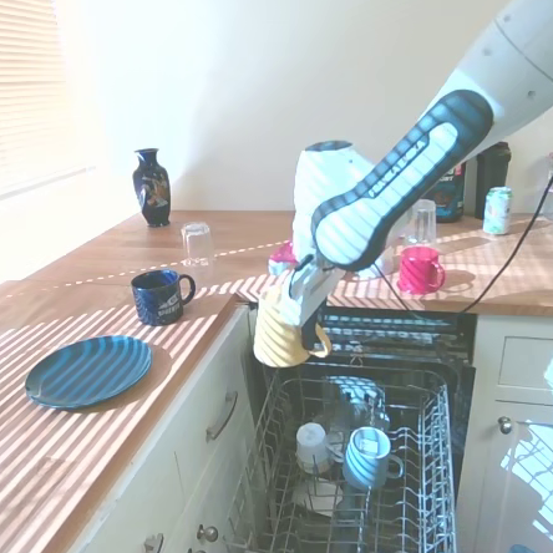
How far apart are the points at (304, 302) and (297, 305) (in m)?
0.013
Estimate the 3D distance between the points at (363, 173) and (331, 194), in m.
0.051
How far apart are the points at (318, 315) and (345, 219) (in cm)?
27.1
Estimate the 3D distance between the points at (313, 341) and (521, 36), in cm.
54.0
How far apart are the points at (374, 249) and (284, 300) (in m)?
0.187
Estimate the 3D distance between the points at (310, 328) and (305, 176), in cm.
27.2
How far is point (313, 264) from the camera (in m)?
0.751
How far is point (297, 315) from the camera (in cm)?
73.6
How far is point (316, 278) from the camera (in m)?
0.754
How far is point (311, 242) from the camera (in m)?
0.733
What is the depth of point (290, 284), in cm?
71.2
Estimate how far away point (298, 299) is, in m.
0.725
